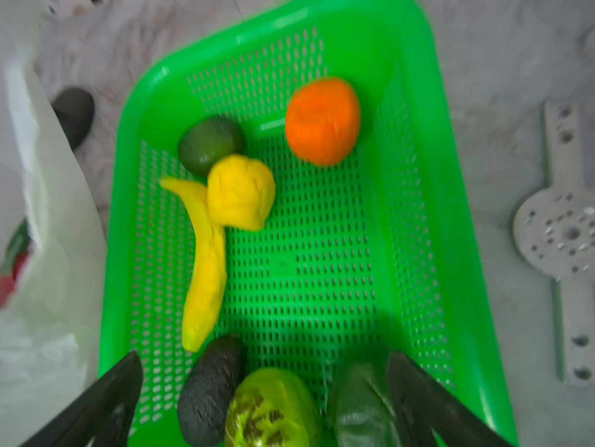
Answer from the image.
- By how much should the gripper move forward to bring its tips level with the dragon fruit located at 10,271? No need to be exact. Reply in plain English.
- For the fingertips to be even with the dragon fruit located at 10,271, the arm must advance 6 in.
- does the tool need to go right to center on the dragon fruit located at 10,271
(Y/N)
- N
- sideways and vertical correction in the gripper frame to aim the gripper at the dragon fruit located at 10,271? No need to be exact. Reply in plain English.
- The sideways and vertical offset from the gripper's axis to the dragon fruit located at 10,271 is 11 in left and 3 in down.
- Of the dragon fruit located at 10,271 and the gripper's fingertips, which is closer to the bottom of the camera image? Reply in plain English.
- The gripper's fingertips are closer to the bottom edge than the dragon fruit located at 10,271.
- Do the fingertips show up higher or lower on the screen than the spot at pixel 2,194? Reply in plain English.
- In the shot, the fingertips appear lower than the spot at pixel 2,194.
